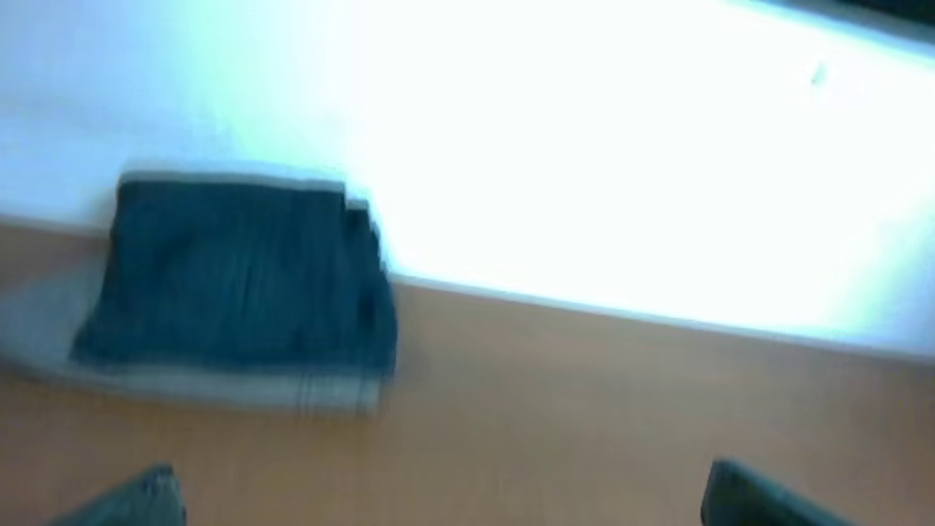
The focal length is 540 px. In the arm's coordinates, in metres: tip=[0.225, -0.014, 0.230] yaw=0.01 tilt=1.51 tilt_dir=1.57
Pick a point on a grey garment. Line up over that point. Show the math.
Grey garment: at (34, 317)
Going straight down, the gripper lands: below the image
Error right in the image: about -0.277 m
Error up in the image: about 0.284 m
Image right, in the arm's axes = (cos(yaw), sin(yaw)) = (cos(0.01), sin(0.01)) = (1.000, 0.010)
Image up, in the arm's axes = (-sin(yaw), cos(yaw)) = (-0.010, 1.000)
Move = error right * image right + error up * image up = -0.277 * (1.000, 0.010) + 0.284 * (-0.010, 1.000) = (-0.280, 0.281) m
Goal = tip + move = (0.225, -0.014) + (-0.280, 0.281) = (-0.055, 0.267) m
Distance to move = sqrt((-0.280)^2 + 0.281^2) = 0.397 m
Lined up before the move (within 0.02 m)? 0.397 >= 0.02, so no
